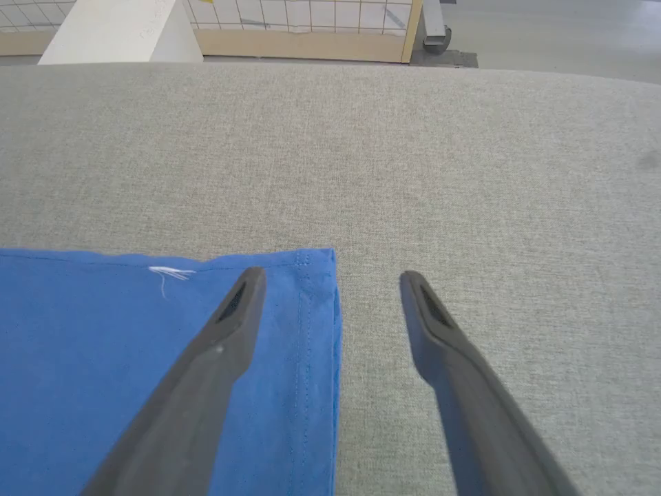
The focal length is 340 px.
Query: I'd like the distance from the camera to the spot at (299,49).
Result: ~75.0 cm
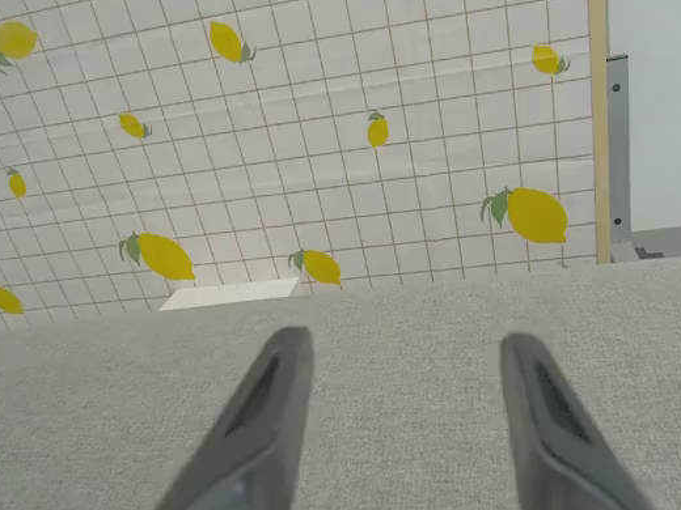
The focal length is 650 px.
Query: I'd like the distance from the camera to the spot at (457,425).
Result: ~29.1 cm
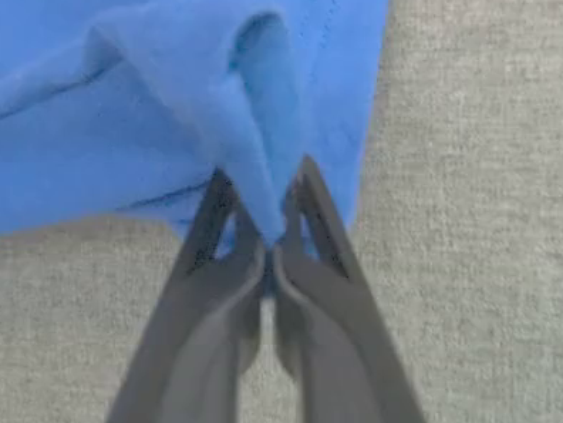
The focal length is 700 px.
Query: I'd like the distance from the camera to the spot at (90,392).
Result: ~18.7 cm
